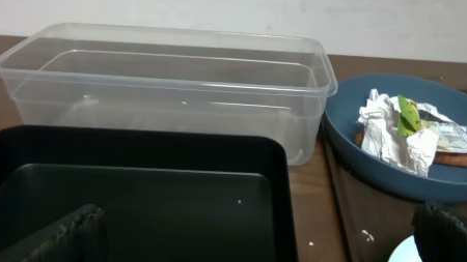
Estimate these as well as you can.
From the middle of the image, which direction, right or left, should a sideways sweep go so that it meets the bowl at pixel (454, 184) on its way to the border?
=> right
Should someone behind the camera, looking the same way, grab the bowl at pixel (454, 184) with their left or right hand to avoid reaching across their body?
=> right
